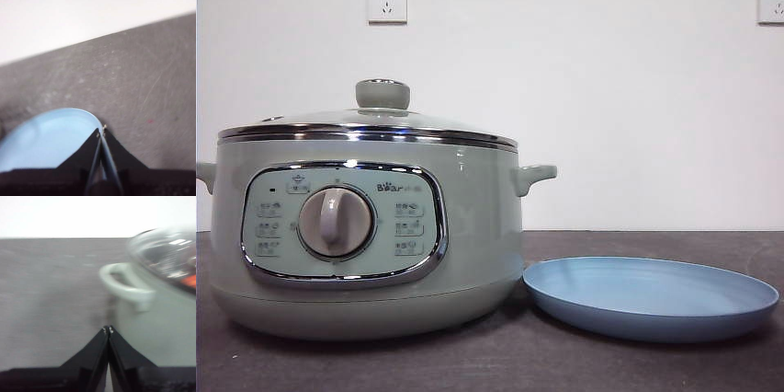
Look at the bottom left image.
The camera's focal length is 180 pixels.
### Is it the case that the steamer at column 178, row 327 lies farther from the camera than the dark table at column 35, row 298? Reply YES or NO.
NO

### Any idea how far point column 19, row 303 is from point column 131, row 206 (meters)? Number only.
0.576

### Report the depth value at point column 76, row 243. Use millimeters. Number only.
669

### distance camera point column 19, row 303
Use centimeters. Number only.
36.3

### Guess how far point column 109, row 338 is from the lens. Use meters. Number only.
0.109

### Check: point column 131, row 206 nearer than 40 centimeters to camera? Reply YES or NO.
NO

